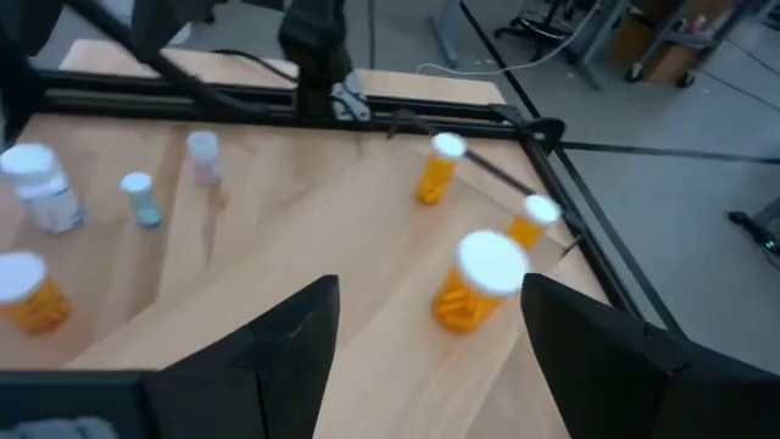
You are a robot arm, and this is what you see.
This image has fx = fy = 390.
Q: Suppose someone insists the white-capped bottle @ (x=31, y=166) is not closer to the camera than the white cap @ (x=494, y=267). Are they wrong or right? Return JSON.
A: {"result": "right"}
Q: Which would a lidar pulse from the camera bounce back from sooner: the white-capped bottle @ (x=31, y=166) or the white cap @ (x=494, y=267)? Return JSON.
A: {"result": "the white cap"}
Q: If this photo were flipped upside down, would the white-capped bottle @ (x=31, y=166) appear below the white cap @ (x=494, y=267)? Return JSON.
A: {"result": "yes"}
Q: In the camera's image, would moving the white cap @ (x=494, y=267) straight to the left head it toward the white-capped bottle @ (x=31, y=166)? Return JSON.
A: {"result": "yes"}
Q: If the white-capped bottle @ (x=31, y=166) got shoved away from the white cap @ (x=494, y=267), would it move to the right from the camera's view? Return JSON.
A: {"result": "no"}
